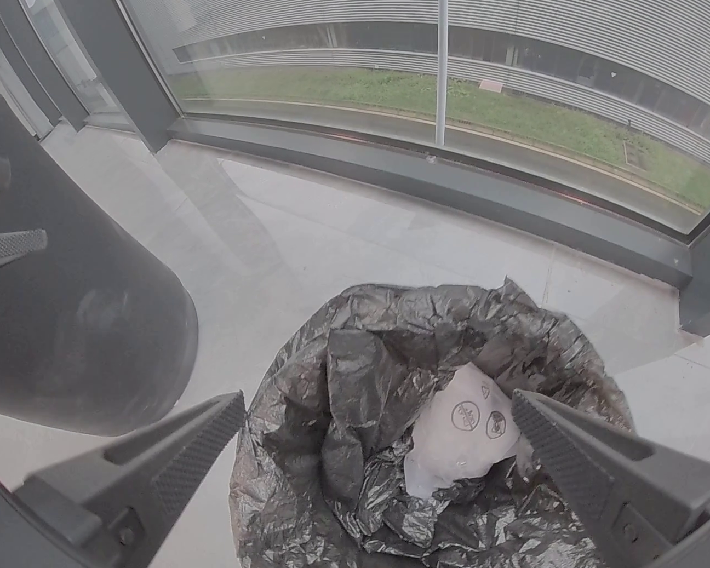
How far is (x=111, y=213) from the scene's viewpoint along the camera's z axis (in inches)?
27.08

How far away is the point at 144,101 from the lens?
25.90 inches

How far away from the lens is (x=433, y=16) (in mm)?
281

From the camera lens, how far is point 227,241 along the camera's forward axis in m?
0.53

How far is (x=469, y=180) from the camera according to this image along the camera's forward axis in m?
0.43

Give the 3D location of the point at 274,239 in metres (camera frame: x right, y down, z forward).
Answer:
(-0.149, -0.079, 0.510)

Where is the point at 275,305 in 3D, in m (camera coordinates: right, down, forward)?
(-0.127, 0.035, 0.448)

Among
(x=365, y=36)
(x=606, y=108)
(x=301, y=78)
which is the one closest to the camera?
(x=606, y=108)

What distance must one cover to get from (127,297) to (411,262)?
397 mm

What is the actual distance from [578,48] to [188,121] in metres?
1.00

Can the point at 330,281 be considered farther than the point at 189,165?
No

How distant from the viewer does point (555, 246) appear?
399mm

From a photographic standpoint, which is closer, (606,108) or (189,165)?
(606,108)

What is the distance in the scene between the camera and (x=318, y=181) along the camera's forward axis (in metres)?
0.56

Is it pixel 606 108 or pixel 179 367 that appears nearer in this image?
pixel 606 108

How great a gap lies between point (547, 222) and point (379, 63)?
1.244 feet

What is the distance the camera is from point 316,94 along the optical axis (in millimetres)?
506

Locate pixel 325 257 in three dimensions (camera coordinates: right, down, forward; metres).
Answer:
(-0.049, -0.043, 0.470)

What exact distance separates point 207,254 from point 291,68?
413 mm

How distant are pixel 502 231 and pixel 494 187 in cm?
7.5

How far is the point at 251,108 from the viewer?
629 millimetres

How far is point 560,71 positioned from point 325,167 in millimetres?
448

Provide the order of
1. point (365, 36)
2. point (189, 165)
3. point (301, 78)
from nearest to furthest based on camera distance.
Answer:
1. point (365, 36)
2. point (301, 78)
3. point (189, 165)
